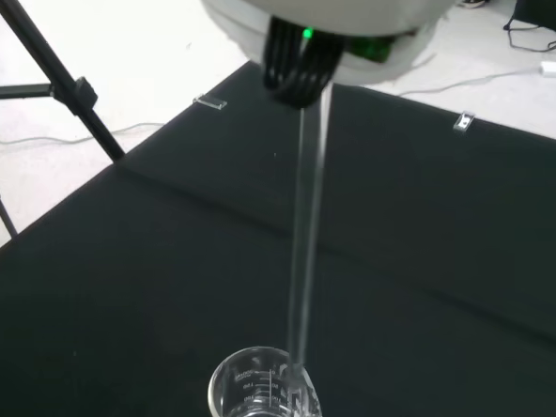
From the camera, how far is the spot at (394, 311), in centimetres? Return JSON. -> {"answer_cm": 54.7}
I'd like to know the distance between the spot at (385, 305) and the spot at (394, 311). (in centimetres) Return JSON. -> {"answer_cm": 1.1}
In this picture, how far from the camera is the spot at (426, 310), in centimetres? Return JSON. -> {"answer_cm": 54.9}
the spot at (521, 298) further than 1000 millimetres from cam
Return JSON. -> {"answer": false}
